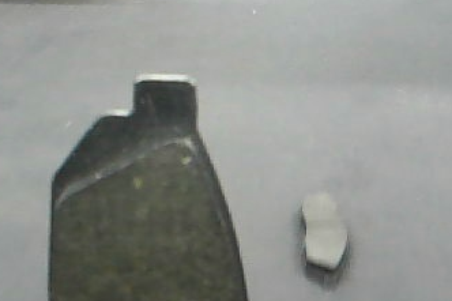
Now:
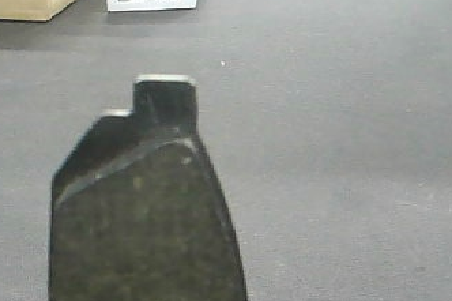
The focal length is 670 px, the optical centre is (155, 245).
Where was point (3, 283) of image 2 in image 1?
hidden
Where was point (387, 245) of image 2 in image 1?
[393, 127]
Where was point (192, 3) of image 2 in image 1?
out of view
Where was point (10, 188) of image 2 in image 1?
[92, 97]
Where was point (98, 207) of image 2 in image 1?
moved
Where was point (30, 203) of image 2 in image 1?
[111, 106]
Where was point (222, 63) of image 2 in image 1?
[254, 11]
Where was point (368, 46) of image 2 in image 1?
out of view
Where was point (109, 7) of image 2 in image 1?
out of view
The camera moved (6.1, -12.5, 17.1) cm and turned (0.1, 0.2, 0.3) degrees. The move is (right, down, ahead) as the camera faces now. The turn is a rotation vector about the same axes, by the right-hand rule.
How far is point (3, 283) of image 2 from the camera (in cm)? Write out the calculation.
Same point in image 1: hidden, so can't triangulate
Depth by eye: about 53.7 cm
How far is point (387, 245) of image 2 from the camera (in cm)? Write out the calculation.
Same point in image 1: (393, 127)
Lens distortion: small
Corrected for the turn = (393, 127) rotated by (-0.1, -0.2, -0.3) degrees = (390, 127)
Parallax in y = 127 - 245 = -118 px
Pixels from centre = 127 - 245 = -118 px
Depth = (focal length * move down - pixels from centre * move ahead) / parallax = (670 * (-12.5) - (-118) * 17.1) / (-118) = (-8375 - (-2017.8)) / (-118) = -6357.2 / (-118) = 53.9 cm
